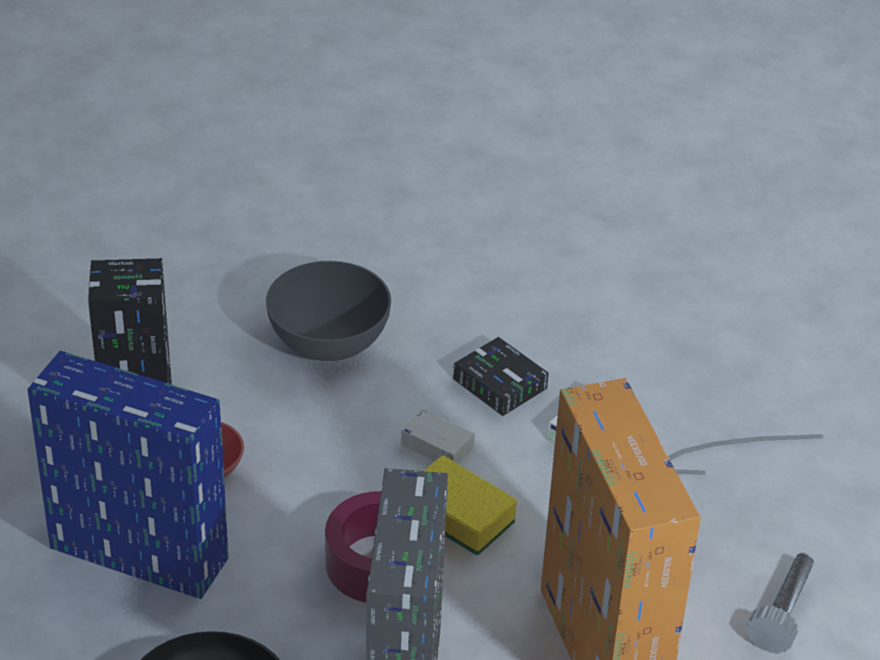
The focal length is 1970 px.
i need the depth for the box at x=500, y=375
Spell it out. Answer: Seven feet.
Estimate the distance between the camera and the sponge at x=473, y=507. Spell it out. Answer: Seven feet.
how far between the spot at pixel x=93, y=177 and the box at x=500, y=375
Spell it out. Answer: Two feet.
